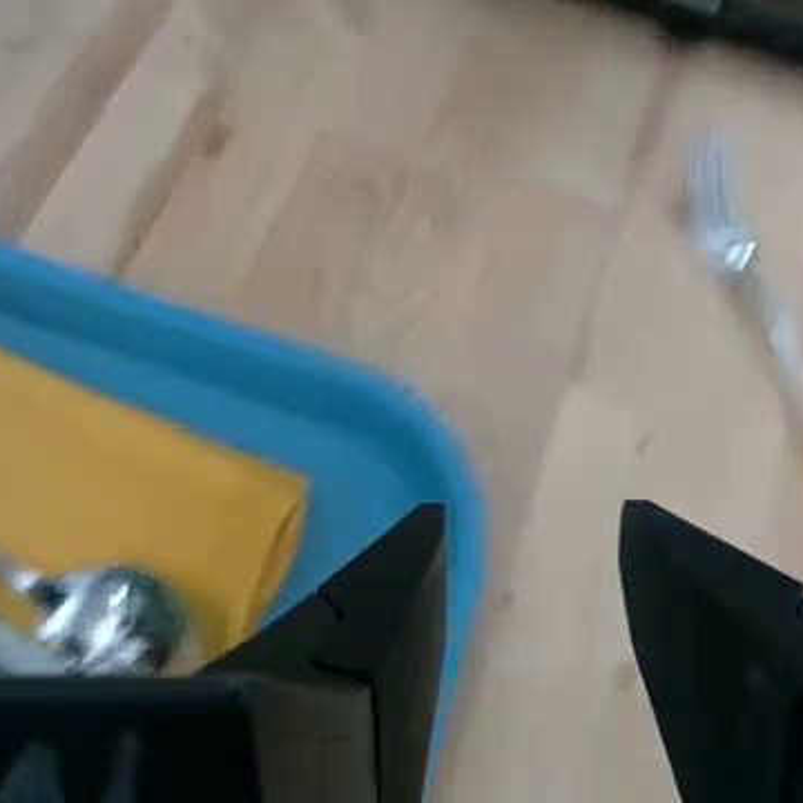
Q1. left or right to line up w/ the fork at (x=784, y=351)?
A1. Right, that's it.

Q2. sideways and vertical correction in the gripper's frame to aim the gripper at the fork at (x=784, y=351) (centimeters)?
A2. Move 13.0 cm to the right and 3.2 cm down.

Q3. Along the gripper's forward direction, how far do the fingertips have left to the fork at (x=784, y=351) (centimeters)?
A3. About 20.5 cm.

